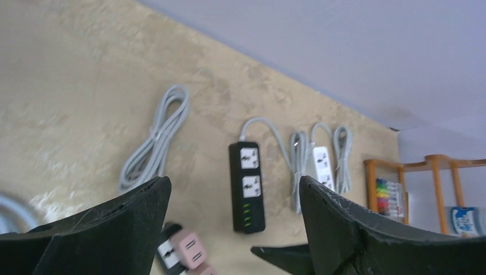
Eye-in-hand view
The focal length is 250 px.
[INFO] L/R offset to the pink plug at pixel column 184, row 242: 6.9 cm left
[INFO] the pink plug at pixel column 184, row 242 distance from lens: 30.2 cm
